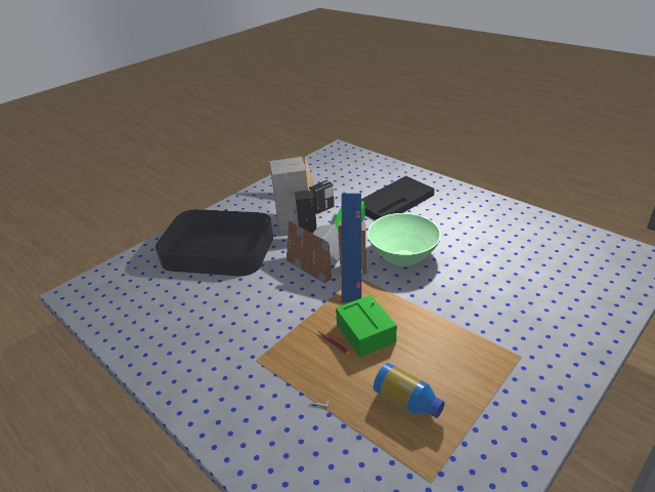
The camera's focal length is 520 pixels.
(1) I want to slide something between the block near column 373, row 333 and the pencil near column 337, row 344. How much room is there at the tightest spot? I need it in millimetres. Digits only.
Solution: 10
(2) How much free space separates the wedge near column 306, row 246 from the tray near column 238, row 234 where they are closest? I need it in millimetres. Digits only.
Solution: 55
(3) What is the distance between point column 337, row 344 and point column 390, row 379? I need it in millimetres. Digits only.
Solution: 159
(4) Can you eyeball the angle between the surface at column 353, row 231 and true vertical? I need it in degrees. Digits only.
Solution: 38
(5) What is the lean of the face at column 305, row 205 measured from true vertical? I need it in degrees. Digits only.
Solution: 0
